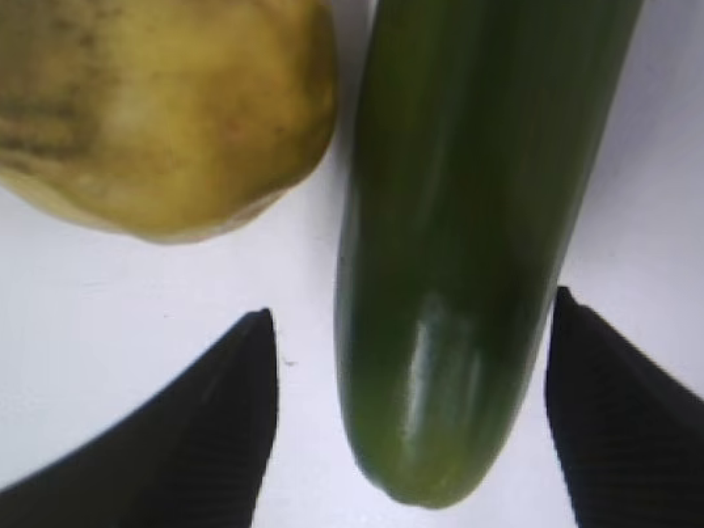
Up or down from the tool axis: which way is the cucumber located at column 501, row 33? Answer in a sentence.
To aim directly at the cucumber located at column 501, row 33, the end effector must shift, in its own frame, up.
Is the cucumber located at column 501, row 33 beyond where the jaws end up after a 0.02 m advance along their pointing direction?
no
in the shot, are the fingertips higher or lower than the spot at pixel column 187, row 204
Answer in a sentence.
The fingertips are lower in the shot.
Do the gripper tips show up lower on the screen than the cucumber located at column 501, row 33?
Yes.
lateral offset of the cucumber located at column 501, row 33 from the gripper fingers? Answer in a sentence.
Centering the tool tip on the cucumber located at column 501, row 33 calls for a sideways translation of 15 mm right.
